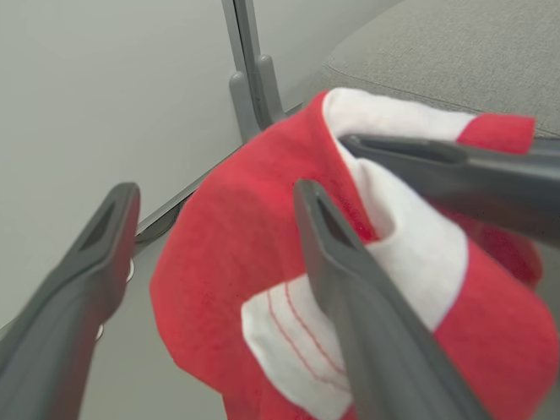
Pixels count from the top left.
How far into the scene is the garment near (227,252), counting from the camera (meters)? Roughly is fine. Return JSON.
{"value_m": 0.13}
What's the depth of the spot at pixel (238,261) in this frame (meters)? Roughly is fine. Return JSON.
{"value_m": 0.13}
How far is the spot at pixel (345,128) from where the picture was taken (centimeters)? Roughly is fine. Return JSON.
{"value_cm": 12}
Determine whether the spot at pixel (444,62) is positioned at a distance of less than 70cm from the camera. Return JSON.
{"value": true}
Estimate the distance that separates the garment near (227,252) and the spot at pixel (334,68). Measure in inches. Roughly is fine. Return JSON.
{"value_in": 19}
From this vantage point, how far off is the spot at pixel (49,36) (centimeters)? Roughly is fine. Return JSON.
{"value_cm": 49}
